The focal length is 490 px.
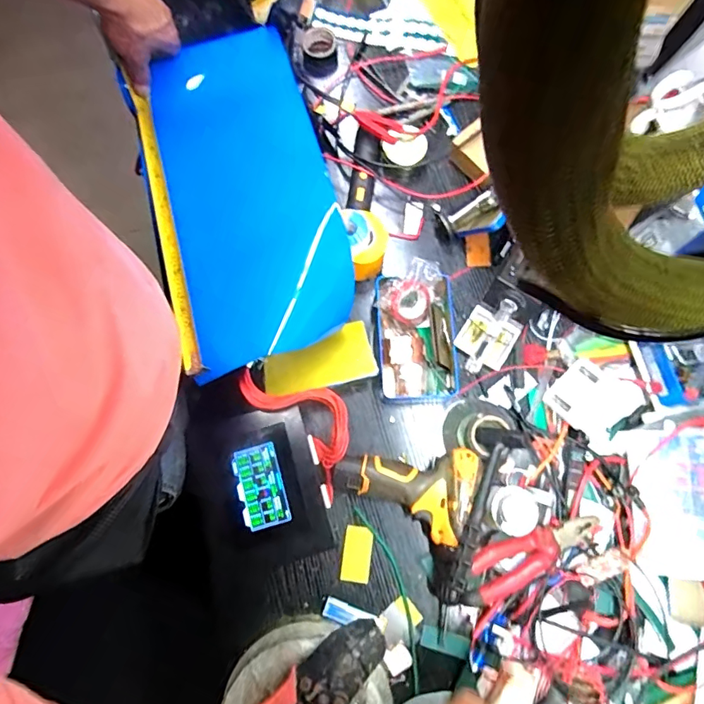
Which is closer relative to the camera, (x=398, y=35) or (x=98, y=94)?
(x=398, y=35)

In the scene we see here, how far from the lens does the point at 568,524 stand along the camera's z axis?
0.609 m

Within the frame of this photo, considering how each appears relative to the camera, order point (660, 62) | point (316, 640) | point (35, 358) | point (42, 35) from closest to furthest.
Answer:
point (660, 62) < point (35, 358) < point (316, 640) < point (42, 35)

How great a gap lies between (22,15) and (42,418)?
217.0 cm

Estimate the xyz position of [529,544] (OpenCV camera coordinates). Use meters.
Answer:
(0.214, 0.232, 0.591)

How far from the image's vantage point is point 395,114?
78.9 centimetres

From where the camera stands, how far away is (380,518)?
2.123ft

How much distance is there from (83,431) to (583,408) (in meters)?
0.583

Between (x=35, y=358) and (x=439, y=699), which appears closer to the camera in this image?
(x=35, y=358)

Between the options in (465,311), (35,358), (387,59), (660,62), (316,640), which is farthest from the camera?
(387,59)

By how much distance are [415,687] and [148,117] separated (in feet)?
2.727

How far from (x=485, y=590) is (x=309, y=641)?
0.701 ft

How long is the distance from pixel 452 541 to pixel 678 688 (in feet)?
0.998

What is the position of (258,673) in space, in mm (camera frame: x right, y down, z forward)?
(-101, 350, 533)

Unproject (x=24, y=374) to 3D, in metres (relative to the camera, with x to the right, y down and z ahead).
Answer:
(-0.187, 0.013, 0.280)

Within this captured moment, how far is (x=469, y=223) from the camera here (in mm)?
719

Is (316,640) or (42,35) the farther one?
(42,35)

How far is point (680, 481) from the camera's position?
2.027 ft

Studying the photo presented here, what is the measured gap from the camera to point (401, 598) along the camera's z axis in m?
0.623

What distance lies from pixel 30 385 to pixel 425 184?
0.644m

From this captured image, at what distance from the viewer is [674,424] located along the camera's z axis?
0.633 meters

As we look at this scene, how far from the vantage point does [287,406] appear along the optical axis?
2.012ft

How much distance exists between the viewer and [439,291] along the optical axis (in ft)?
2.252
